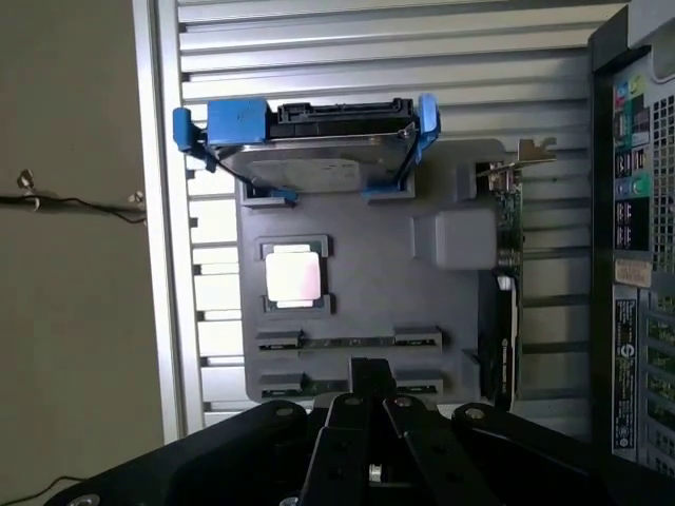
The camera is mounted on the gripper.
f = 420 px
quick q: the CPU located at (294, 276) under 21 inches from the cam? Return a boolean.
true

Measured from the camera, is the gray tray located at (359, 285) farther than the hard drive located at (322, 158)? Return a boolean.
true

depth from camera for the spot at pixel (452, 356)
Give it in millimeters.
336 millimeters, roughly.

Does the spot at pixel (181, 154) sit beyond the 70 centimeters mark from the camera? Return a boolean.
false

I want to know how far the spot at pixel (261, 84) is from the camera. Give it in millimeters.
Approximately 346 millimeters.

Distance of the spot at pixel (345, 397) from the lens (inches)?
4.6 inches, roughly.

